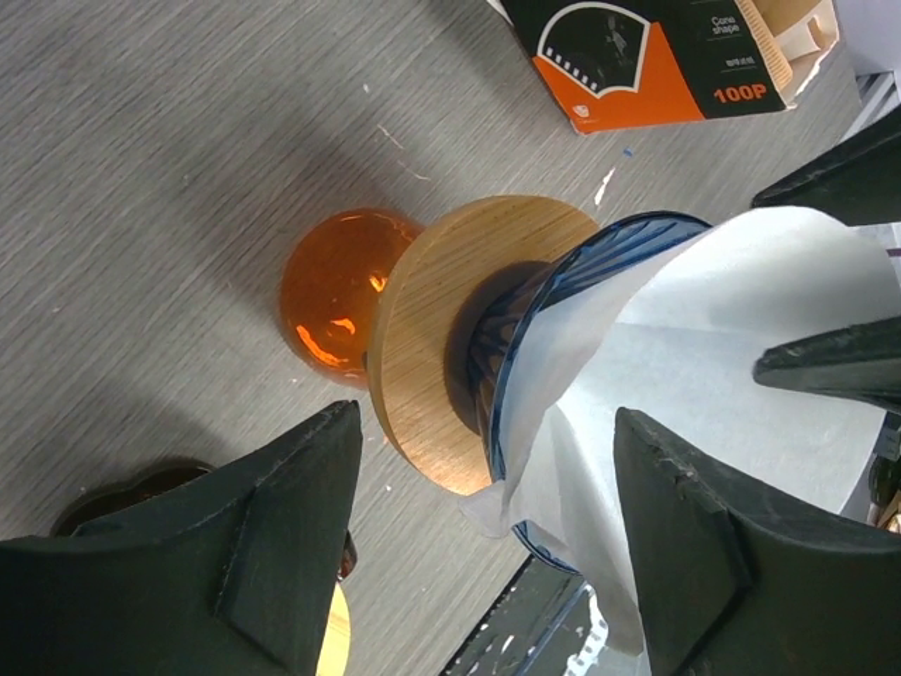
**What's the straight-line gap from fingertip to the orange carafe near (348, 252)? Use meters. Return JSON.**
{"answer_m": 0.174}

